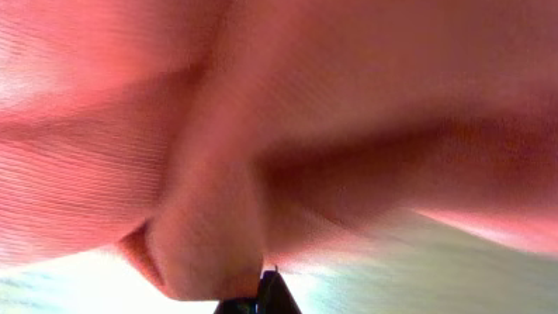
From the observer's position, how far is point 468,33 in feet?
0.368

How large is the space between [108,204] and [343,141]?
6.8cm

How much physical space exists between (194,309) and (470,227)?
3.50 inches

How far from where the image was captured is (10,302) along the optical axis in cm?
14.9

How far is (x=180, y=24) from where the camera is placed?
0.367 ft

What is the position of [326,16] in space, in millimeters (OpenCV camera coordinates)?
(12, -34, 111)

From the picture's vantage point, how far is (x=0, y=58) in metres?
0.114

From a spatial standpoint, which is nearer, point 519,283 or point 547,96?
point 547,96

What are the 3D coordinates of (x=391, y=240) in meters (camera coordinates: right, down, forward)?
(0.033, 0.024, 0.138)

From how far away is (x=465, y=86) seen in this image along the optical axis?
11.8cm

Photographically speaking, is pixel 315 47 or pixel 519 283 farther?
pixel 519 283

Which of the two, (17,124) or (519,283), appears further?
(519,283)

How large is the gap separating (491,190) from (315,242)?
5.1cm

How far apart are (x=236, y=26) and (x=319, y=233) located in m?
0.064

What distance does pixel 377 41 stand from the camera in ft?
0.368

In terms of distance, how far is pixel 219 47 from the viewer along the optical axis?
115mm

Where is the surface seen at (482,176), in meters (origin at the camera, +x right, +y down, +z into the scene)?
(0.056, 0.005, 0.128)

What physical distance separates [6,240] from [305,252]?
0.089m

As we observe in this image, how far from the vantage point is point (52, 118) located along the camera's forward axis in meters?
0.121

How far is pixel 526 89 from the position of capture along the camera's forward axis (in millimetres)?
119

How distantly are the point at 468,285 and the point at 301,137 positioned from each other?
0.074m
